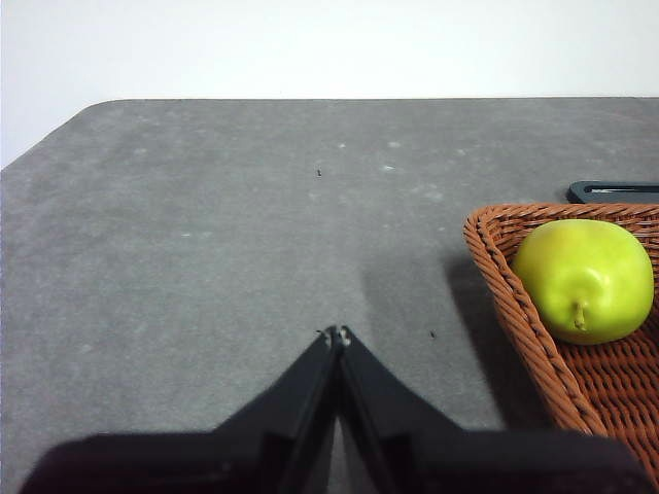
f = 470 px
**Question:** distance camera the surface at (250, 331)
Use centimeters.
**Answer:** 30.0

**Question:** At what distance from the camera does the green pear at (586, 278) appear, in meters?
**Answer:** 0.233

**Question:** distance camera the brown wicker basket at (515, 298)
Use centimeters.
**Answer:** 23.1

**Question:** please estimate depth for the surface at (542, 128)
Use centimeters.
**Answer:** 62.5

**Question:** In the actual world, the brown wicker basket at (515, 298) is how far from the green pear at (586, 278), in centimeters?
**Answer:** 3.7

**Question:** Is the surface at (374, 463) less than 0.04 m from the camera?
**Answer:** no

